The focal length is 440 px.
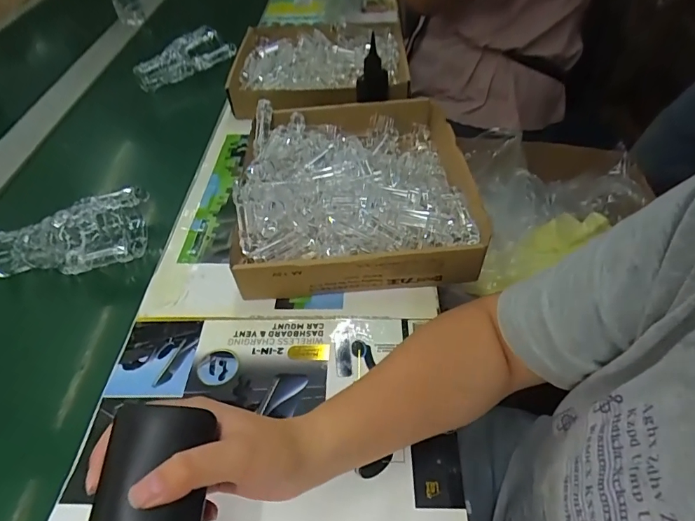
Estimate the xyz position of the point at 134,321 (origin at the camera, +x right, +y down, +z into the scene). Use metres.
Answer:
(-0.237, 0.068, 0.489)

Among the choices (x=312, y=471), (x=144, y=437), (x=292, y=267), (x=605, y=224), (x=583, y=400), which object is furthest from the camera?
(x=605, y=224)

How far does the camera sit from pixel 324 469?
0.967 feet

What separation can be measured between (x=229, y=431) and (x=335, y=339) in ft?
0.687

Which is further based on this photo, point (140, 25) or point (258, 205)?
point (140, 25)

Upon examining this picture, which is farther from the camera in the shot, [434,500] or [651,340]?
[434,500]

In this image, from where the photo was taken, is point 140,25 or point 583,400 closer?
point 583,400

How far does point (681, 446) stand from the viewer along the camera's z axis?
22.8 centimetres

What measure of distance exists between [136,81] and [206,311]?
633 millimetres

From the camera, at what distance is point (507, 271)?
0.658 metres

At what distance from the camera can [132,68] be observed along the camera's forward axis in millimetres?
881

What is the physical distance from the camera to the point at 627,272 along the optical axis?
27.2cm

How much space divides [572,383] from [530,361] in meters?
0.033

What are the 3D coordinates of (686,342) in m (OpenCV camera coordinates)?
(0.185, 0.045, 0.239)

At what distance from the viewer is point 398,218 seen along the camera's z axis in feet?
1.605

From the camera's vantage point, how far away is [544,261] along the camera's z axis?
0.670 metres

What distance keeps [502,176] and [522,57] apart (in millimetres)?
243

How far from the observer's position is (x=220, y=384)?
1.414 ft

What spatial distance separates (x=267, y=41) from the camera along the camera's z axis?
35.75 inches

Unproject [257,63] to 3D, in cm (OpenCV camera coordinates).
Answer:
(-16.9, -37.1, 82.6)

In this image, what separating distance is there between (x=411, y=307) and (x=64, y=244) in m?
0.423

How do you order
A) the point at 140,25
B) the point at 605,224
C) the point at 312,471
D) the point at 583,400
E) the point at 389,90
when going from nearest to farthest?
the point at 312,471 → the point at 583,400 → the point at 605,224 → the point at 389,90 → the point at 140,25

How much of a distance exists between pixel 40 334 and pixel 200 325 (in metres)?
0.247
